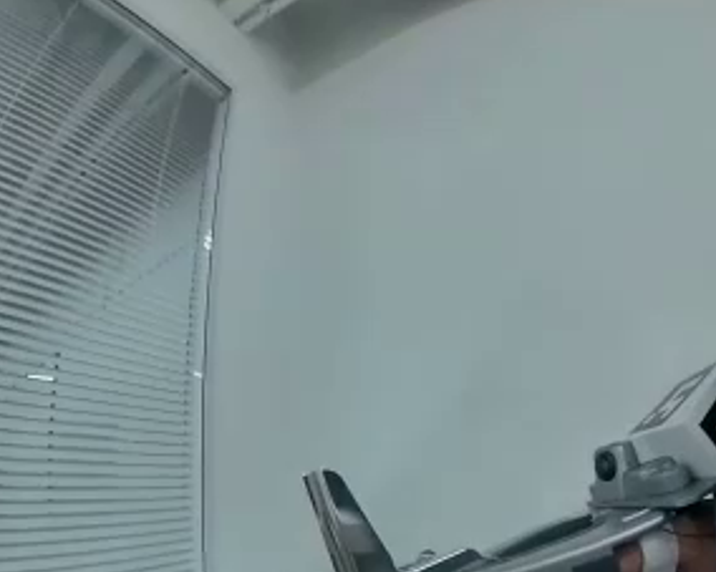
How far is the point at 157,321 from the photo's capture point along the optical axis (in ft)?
2.63

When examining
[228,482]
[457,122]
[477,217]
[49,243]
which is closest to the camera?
[49,243]

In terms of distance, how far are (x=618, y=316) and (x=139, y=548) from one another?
42.69 inches

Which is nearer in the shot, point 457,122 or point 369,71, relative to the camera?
point 457,122

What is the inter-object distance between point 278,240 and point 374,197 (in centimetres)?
32.8

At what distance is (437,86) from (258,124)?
0.60 metres

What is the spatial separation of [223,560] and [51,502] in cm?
39.7

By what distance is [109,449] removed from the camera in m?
0.60

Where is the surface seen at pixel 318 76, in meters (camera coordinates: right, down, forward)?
(-0.150, -0.867, 1.550)

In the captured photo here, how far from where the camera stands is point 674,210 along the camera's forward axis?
0.73 metres

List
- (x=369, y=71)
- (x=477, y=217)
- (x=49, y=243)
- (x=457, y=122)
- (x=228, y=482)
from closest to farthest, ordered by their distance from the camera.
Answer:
1. (x=49, y=243)
2. (x=228, y=482)
3. (x=477, y=217)
4. (x=457, y=122)
5. (x=369, y=71)

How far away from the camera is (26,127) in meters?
0.65

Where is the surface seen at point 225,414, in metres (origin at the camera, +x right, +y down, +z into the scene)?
(-0.316, 0.295, 0.831)

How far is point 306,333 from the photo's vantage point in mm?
1064

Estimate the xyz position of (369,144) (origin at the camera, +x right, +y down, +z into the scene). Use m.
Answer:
(0.037, -0.454, 1.241)

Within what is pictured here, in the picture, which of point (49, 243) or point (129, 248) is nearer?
point (49, 243)

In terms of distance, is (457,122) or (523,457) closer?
(523,457)

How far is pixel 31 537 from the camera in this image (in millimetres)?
413

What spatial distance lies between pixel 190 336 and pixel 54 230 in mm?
381

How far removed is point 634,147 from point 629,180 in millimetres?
101

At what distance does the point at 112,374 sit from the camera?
66.7cm

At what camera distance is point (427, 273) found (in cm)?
95.8

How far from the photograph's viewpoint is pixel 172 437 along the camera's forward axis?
0.72 m
